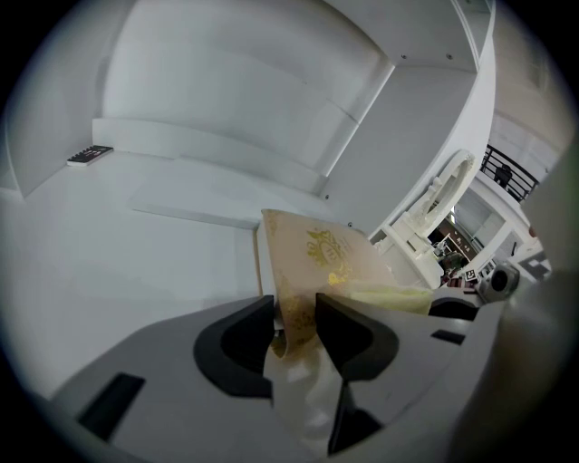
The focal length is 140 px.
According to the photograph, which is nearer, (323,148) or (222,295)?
(222,295)

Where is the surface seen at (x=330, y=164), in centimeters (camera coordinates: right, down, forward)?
(12.8, -21.2, 39.3)

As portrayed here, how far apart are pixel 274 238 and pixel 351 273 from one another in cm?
10.5

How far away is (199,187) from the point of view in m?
0.207

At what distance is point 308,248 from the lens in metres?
0.158

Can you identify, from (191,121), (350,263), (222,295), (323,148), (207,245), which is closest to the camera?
(222,295)

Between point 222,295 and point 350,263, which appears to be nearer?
point 222,295

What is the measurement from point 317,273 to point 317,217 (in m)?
0.194

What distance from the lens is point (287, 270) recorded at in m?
0.124

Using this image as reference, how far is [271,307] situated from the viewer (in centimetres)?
9.1

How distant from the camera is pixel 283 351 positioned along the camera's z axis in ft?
0.301

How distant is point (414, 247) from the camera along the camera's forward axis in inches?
24.38

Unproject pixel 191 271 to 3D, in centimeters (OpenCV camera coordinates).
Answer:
(-10.1, 4.2, 12.2)

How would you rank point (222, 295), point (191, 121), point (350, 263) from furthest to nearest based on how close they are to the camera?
point (191, 121), point (350, 263), point (222, 295)

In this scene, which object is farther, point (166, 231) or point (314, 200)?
point (314, 200)

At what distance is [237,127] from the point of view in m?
0.265

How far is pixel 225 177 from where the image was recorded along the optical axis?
0.263 meters

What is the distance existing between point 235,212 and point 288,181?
8.95 inches

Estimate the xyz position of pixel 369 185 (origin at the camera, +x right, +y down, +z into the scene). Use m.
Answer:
(0.185, -0.108, 0.281)

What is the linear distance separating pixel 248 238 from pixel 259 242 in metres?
0.023

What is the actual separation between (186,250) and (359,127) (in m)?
0.490

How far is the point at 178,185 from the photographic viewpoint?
187 millimetres

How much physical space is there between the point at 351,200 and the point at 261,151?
25.6 centimetres
